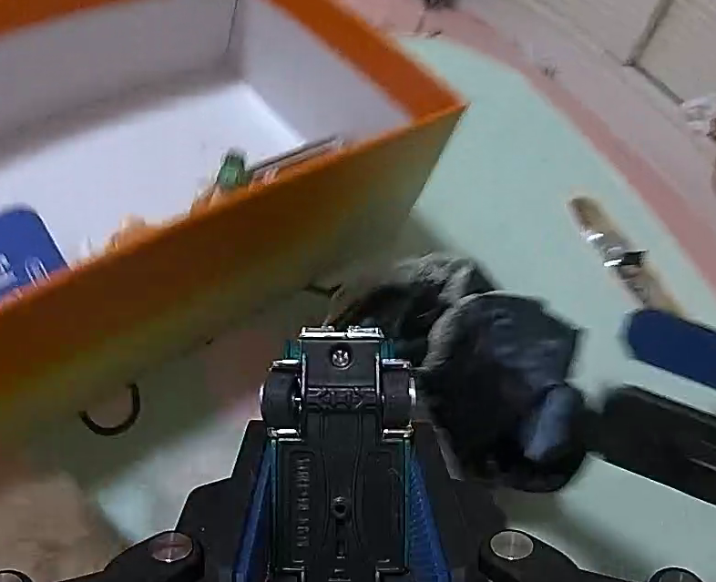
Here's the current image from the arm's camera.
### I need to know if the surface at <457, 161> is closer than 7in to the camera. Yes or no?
No

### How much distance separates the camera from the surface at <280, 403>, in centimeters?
10.1cm

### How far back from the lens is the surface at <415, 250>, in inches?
8.8in

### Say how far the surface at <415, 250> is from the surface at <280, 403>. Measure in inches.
5.2in

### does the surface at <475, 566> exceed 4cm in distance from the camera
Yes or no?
Yes

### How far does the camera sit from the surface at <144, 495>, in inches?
5.5in

